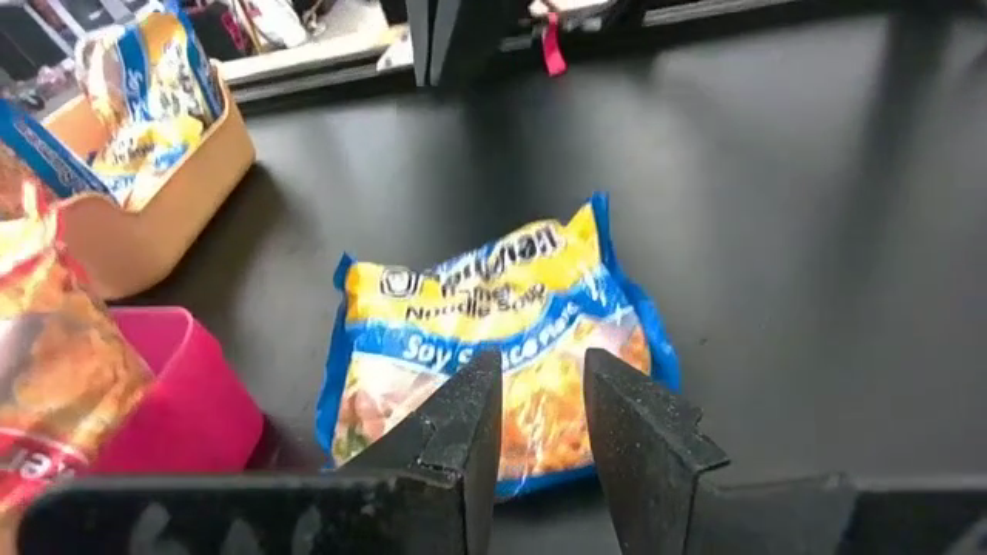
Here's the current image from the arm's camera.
What distance lies between the orange Maruchan noodle packet at (73, 370) and the tips of the gripper? Answer in cm.
14.6
What distance lies between the blue-and-yellow packet at (535, 298) and the tips of the gripper? Answer in cm.
9.3
